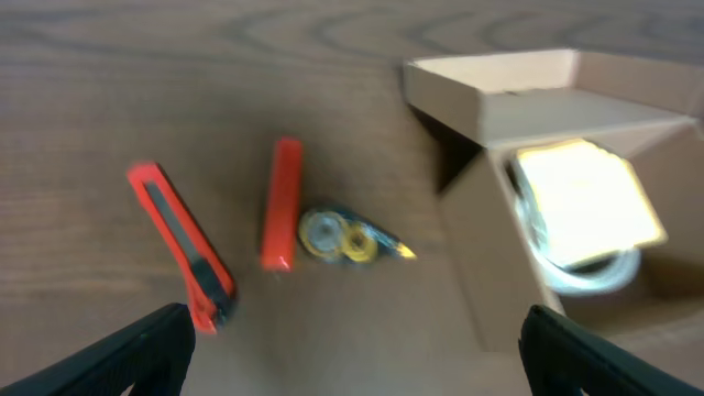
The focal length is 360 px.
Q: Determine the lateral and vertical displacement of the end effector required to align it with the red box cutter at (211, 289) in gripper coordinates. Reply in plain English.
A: Move 4.1 in left and 4.0 in down.
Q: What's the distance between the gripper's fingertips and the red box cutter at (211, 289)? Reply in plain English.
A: My estimate: 7.8 in.
